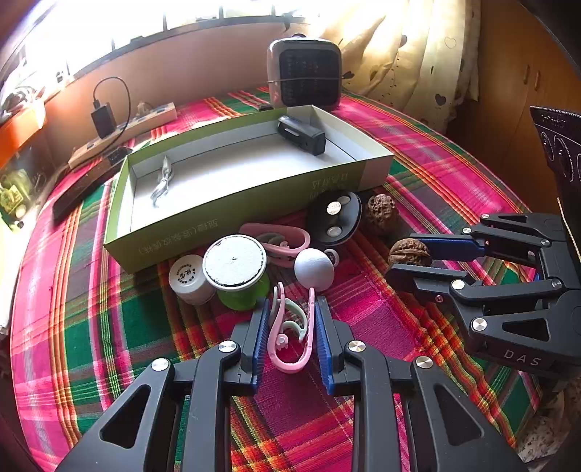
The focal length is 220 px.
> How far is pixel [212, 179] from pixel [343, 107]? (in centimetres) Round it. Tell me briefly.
They're about 31 centimetres apart.
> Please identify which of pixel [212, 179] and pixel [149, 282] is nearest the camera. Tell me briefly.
Pixel [149, 282] is closest.
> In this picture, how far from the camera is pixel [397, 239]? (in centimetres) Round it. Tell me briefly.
Depth: 16 centimetres.
